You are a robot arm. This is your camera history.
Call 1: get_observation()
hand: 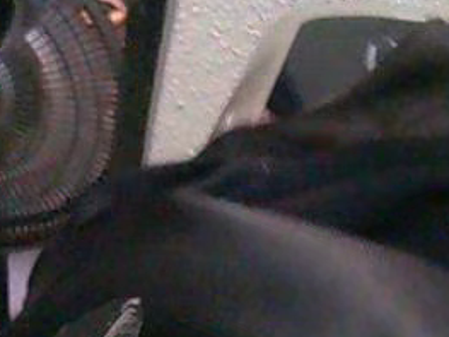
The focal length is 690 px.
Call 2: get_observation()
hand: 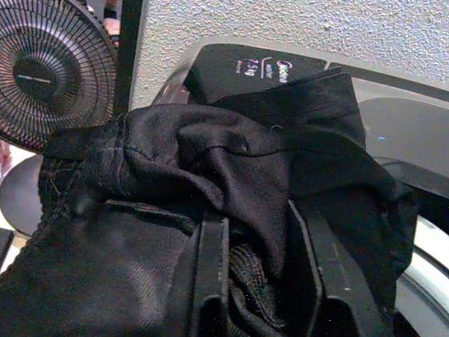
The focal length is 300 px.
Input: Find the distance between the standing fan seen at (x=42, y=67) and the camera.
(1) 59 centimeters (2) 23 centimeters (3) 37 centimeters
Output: 1
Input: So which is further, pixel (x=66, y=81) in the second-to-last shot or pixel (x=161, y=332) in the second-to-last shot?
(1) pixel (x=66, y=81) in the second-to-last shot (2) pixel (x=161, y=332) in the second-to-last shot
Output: 1
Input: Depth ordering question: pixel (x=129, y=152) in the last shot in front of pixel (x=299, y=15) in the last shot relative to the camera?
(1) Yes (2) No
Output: 1
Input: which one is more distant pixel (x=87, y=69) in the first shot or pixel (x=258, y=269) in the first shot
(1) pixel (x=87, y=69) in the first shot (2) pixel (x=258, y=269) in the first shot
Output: 1
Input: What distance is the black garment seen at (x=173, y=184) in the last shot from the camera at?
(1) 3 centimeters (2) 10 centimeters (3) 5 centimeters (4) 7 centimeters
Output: 2
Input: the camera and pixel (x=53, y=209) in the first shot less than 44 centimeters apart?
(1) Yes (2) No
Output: 2
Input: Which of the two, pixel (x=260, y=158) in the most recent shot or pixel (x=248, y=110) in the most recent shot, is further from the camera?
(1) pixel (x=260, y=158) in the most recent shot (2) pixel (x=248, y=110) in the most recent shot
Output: 2
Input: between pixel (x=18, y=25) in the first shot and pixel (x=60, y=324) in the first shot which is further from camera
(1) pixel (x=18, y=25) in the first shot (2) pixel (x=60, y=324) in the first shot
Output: 1
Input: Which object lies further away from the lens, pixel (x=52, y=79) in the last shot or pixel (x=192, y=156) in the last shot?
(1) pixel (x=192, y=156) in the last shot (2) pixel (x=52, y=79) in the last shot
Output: 2
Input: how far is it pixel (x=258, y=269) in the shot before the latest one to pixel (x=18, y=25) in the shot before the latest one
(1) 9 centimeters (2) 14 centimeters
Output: 1
